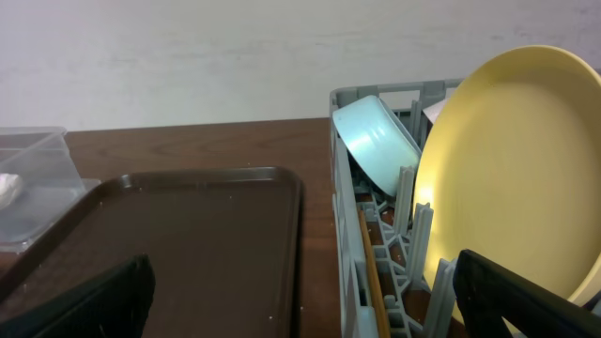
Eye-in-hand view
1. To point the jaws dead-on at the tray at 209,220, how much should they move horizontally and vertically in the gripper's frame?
10.7 cm to the left; 13.8 cm down.
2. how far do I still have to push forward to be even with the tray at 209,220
~23.5 cm.
